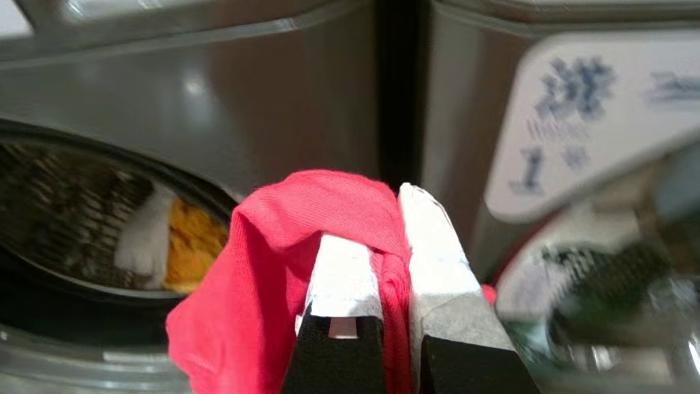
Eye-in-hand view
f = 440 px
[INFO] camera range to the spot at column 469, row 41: 9.4 inches
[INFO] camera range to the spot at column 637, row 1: 8.1 inches
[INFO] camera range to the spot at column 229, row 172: 12.5 inches
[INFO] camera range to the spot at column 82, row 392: 26.7 inches
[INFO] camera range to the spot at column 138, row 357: 25.7 inches
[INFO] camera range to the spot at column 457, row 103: 10.7 inches
